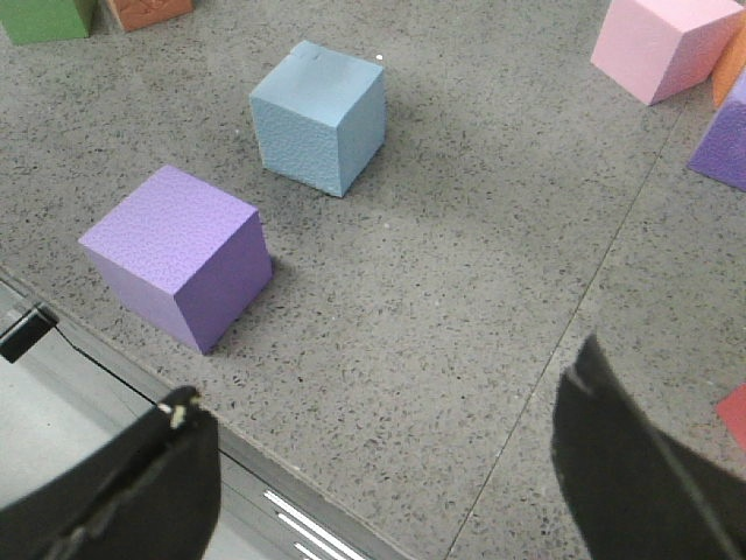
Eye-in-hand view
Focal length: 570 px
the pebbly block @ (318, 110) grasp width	93 millimeters
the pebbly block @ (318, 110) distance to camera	327 millimeters
